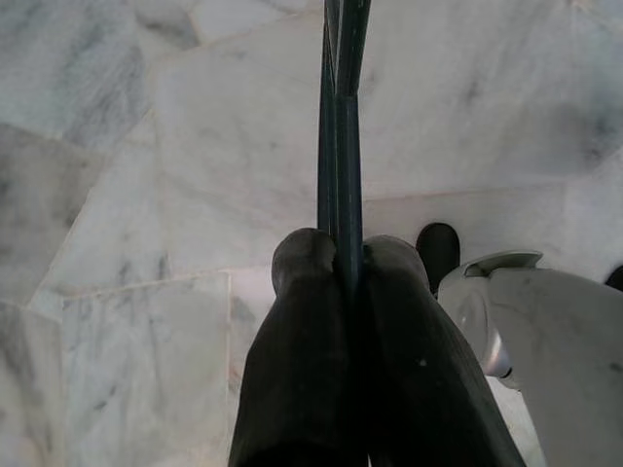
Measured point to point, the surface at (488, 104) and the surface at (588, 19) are nineteen centimetres apart.
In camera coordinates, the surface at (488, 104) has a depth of sixty-one centimetres.
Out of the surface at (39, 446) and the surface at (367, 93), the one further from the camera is the surface at (39, 446).
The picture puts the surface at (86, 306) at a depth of seventy-two centimetres.
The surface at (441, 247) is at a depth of sixty-one centimetres.
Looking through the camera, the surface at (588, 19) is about fifty-nine centimetres away.
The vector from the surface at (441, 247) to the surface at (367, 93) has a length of twenty-seven centimetres.
